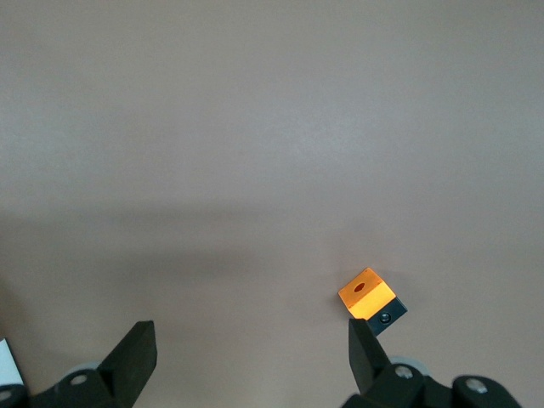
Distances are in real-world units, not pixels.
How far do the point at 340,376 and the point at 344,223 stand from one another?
28.9 cm

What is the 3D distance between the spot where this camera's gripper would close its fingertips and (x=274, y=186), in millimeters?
404

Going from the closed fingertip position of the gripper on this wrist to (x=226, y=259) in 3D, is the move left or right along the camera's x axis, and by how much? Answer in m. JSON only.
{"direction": "left", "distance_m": 0.072}

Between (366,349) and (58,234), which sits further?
(58,234)

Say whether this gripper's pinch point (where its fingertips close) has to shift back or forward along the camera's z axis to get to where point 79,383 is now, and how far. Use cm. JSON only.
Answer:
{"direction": "back", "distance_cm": 6.3}

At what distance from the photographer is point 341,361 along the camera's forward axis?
0.60 meters

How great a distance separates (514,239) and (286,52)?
20.18 inches

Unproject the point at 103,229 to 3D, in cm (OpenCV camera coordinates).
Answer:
(-29.2, 4.2, 55.9)

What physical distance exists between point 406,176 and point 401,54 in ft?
0.65

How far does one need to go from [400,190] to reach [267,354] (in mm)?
376

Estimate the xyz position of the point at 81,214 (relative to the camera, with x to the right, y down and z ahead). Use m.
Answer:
(-0.328, 0.016, 0.555)

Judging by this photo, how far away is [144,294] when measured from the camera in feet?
1.89

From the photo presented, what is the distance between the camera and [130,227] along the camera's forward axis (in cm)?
55.9

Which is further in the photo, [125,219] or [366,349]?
[125,219]

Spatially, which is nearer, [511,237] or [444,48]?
[444,48]

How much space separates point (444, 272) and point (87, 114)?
0.67 m

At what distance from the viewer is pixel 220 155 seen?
0.55m

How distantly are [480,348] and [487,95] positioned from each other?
0.45m

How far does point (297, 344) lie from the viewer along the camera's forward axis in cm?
59.4

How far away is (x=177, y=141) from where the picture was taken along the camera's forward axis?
0.54 m

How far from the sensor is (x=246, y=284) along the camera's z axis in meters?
0.58

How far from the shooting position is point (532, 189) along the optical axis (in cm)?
56.7

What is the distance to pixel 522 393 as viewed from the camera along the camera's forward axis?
0.62 meters

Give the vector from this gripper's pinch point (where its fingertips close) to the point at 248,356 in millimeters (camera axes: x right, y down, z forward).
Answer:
(-35, 215, 430)

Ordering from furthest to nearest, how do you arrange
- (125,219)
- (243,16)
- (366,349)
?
(125,219) → (243,16) → (366,349)

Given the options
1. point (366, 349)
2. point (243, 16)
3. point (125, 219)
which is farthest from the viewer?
point (125, 219)

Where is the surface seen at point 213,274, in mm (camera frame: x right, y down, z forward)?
(-105, 121, 573)
